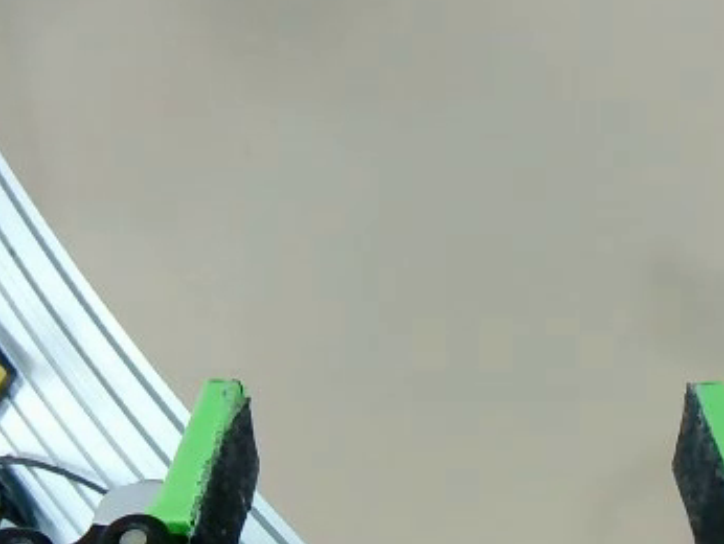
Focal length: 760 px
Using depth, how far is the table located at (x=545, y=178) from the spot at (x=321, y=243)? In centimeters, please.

approx. 12.2 centimeters

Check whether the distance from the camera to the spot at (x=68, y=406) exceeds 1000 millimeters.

no

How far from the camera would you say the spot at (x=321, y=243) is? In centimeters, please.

approx. 40.2 centimeters

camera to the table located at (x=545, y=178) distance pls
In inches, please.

approx. 14.9 inches

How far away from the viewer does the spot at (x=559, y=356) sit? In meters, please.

approx. 0.383 meters

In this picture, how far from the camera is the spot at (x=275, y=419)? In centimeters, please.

approx. 41.4 centimeters

